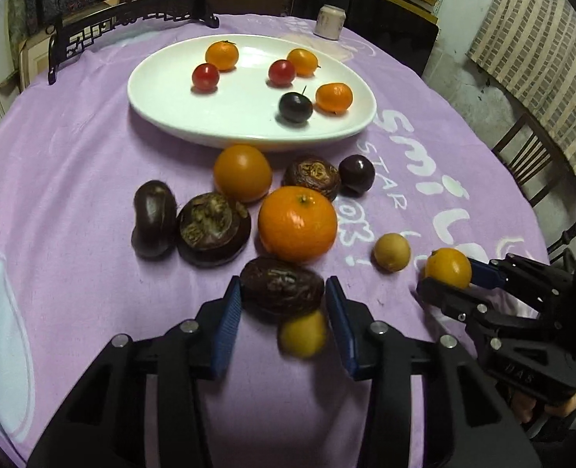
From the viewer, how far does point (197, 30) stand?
0.348 m

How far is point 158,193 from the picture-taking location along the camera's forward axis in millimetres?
107

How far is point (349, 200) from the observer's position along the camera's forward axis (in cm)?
17.7

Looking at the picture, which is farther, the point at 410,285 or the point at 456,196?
the point at 456,196

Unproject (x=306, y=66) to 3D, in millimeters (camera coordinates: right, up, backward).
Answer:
(24, 204, -243)

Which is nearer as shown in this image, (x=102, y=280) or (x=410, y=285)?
(x=102, y=280)

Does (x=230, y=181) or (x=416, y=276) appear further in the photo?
(x=416, y=276)

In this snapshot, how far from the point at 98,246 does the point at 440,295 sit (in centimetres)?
21.9

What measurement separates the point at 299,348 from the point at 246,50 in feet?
1.156

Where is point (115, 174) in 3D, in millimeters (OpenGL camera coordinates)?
(-130, 43, -143)

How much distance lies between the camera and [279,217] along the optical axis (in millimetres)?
117

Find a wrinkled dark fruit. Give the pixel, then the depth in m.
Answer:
(281,286), 0.102 m

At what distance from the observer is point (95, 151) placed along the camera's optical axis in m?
0.145

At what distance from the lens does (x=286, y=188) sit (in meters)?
0.130

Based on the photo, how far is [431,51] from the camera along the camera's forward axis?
3.488 ft

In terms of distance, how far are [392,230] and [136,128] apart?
0.235 metres

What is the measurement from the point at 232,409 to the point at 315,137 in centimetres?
16.8

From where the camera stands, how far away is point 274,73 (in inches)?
8.47
